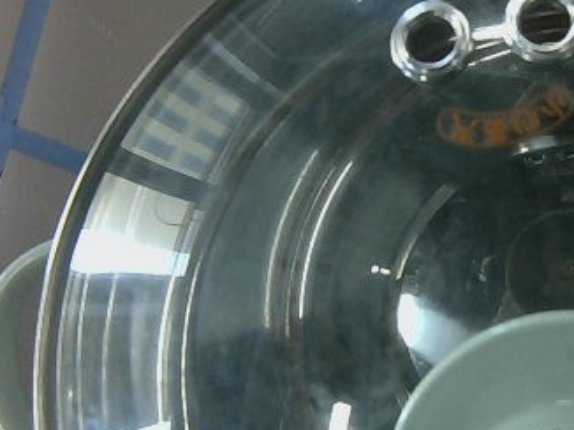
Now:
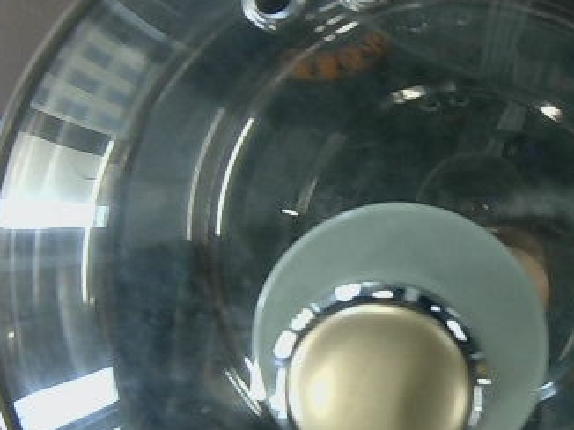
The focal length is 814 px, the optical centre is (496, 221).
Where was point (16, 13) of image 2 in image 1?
[85, 32]
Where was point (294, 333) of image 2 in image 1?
out of view
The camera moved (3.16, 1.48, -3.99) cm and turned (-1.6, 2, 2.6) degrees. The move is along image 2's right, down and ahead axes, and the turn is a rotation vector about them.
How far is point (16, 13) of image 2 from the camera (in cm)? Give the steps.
In image 1: (85, 32)
Lens distortion: small
With the camera's turn undone = (85, 32) rotated by (1.6, -2, -2.6) degrees = (37, 24)
Shift in x = 37 - 16 = 21 px
Pixels from centre = 37 - 496 = -459 px
Depth = (focal length * move right - pixels from centre * move ahead) / shift = (814 * 3.16 - (-459) * (-3.99)) / 21 = (2572.24 - 1831.41) / 21 = 740.83 / 21 = 35.3 cm
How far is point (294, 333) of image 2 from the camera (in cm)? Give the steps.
In image 1: out of view, so can't triangulate
Depth by eye: about 15.3 cm
